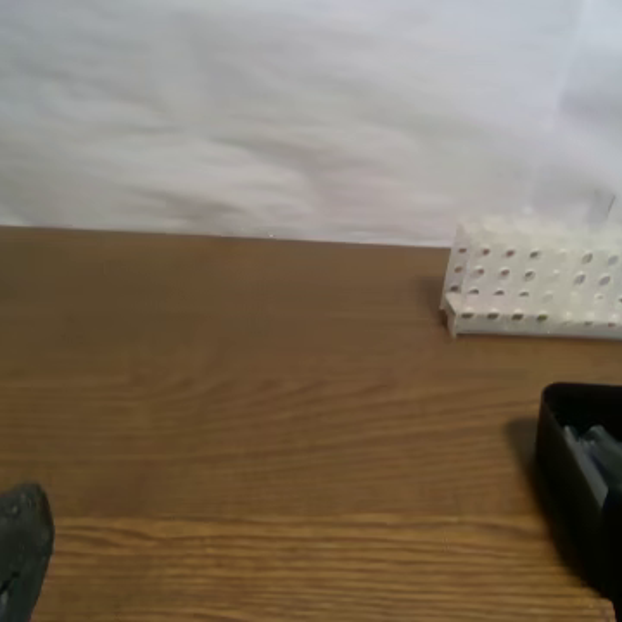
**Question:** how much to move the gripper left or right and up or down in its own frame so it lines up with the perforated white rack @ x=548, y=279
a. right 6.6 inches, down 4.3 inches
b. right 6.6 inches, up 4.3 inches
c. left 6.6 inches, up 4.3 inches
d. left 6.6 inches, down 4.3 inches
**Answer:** a.

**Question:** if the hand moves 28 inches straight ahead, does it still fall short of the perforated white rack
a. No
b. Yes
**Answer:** a.

